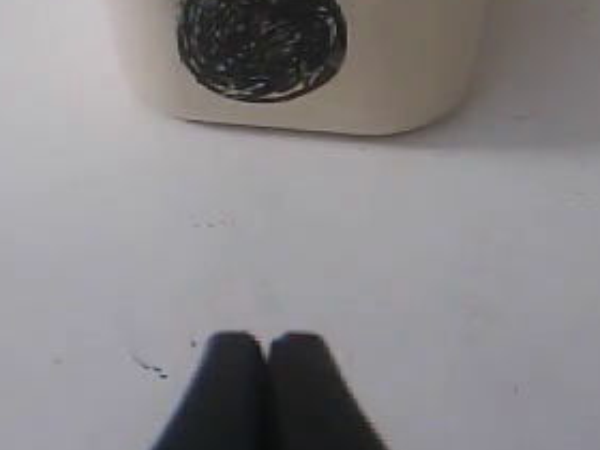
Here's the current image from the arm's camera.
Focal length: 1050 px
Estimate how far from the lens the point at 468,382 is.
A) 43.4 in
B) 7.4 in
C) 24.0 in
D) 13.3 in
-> D) 13.3 in
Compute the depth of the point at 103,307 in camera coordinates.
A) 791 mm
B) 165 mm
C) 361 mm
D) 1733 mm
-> C) 361 mm
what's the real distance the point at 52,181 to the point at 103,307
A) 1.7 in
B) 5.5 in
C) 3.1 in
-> C) 3.1 in
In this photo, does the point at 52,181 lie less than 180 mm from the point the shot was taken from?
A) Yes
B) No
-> B) No
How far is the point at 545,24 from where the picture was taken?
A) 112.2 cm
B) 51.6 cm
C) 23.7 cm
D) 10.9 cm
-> B) 51.6 cm
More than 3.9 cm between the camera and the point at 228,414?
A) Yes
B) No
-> A) Yes
